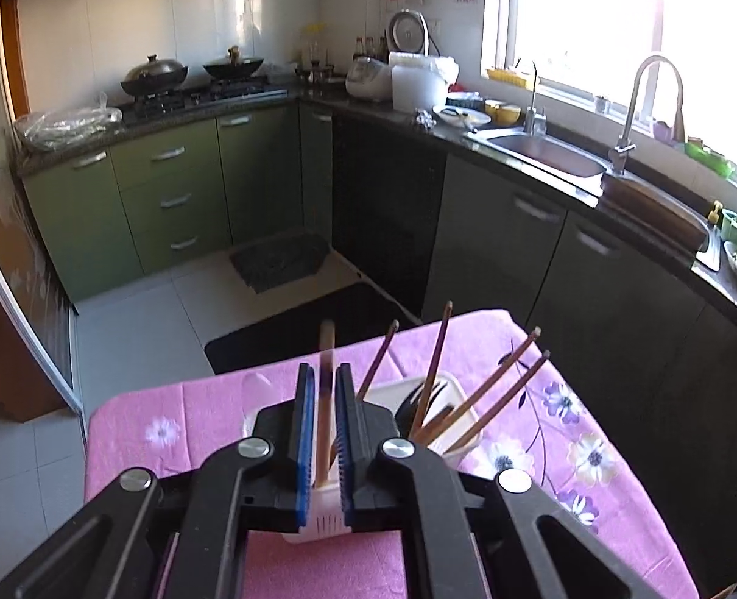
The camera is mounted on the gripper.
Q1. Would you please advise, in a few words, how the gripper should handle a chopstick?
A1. Grip gently and lift straight up

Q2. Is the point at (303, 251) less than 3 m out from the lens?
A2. yes

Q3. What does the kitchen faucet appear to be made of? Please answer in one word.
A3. Metal

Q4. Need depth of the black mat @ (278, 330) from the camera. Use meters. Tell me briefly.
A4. Maybe 1.48 m.

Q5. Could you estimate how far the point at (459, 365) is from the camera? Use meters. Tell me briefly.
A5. Around 0.47 m.

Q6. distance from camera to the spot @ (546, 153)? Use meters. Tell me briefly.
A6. 1.13 m, roughly.

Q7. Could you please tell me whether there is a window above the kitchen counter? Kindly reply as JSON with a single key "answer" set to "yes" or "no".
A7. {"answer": "yes"}

